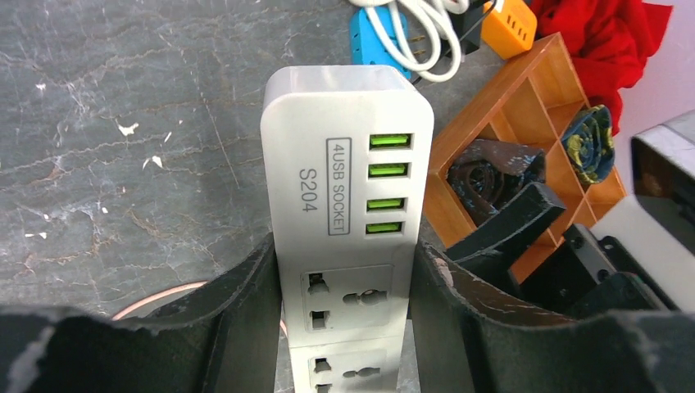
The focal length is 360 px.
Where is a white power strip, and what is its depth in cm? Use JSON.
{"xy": [348, 119], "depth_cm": 9.6}
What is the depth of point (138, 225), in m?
0.222
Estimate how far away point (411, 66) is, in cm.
30.7
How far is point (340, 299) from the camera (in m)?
0.131
